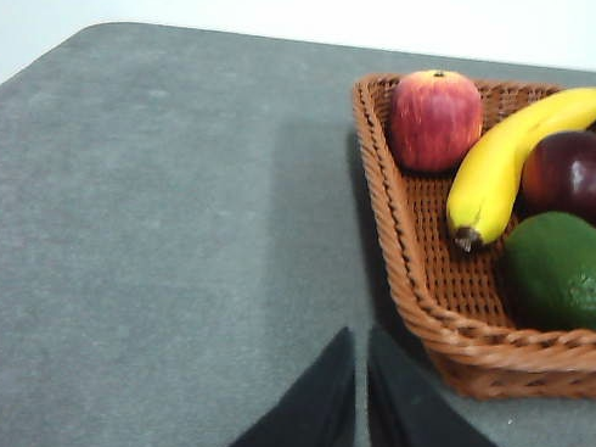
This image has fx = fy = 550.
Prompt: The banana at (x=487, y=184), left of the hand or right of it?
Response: Right for the banana at (x=487, y=184).

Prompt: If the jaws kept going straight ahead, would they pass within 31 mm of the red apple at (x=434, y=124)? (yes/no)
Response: No

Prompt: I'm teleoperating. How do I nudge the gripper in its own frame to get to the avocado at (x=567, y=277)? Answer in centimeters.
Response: Move the gripper 9.5 cm right, 4.9 cm down and 12.7 cm forward.

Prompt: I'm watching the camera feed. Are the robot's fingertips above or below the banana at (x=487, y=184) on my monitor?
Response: The robot's fingertips appear below the banana at (x=487, y=184) in the camera image.

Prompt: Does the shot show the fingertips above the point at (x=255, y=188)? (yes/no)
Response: No.

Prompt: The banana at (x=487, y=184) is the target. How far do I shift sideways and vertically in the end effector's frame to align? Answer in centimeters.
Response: Aligning the claw with the banana at (x=487, y=184) in the tool frame takes 7.6 cm right and 3.3 cm down.

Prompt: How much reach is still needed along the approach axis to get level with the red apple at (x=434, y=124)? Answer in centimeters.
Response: 27.2 cm.

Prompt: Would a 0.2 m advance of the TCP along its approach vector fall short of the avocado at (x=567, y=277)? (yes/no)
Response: No

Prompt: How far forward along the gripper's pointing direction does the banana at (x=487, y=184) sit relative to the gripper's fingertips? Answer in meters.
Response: The banana at (x=487, y=184) is 0.218 m ahead.

